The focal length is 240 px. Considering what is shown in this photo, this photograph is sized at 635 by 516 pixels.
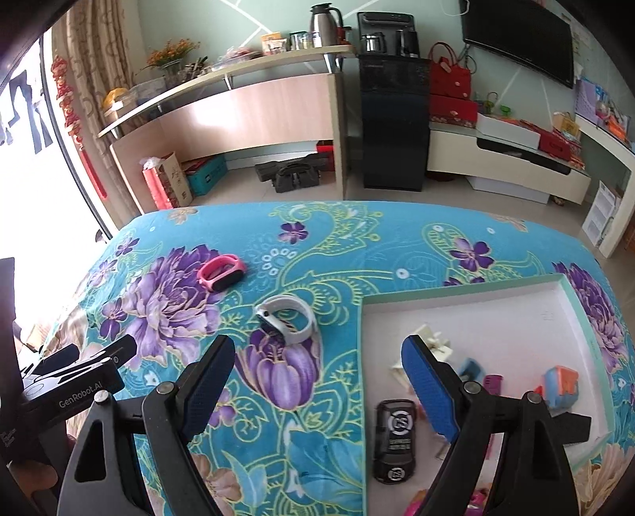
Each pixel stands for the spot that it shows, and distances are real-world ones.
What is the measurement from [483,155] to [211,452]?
1.44 m

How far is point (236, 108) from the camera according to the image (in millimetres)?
1103

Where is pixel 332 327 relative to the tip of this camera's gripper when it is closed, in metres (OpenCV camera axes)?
(0.016, 0.018, 0.112)

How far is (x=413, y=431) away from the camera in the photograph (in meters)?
0.14

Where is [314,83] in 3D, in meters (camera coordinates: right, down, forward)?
(-0.011, -0.963, 0.962)

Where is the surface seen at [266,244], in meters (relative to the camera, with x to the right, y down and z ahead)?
(-0.069, -0.040, 0.327)

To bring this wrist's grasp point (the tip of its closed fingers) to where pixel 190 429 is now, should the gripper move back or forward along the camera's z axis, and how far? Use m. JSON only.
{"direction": "back", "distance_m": 0.071}

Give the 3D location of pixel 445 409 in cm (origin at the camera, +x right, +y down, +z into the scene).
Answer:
(4.4, 4.6, 6.4)

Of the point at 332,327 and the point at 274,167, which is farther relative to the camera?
the point at 274,167

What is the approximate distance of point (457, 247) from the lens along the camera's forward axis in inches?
11.06

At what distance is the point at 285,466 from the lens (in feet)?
0.50

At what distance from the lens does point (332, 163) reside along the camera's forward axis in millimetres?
1235

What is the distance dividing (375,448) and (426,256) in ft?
0.73

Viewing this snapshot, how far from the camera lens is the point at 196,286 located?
0.30 meters

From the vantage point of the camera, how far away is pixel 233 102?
1070 mm

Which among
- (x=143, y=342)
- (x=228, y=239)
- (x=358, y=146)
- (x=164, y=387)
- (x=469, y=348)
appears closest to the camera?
(x=164, y=387)

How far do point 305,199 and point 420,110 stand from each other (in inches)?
28.12

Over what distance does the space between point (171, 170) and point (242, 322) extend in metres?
1.32

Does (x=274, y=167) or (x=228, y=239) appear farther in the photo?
(x=274, y=167)

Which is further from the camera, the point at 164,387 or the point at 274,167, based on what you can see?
the point at 274,167

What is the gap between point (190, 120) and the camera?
1.16 metres

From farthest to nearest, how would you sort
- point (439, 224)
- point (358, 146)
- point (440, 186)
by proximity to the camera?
point (358, 146)
point (440, 186)
point (439, 224)

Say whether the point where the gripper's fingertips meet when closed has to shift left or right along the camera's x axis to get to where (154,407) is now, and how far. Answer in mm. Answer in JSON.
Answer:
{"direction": "left", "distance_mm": 52}

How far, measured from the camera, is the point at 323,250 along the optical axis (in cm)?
30.5

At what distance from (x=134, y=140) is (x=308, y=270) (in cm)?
150.8

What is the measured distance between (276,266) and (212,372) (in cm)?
22.0

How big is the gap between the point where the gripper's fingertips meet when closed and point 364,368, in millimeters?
99
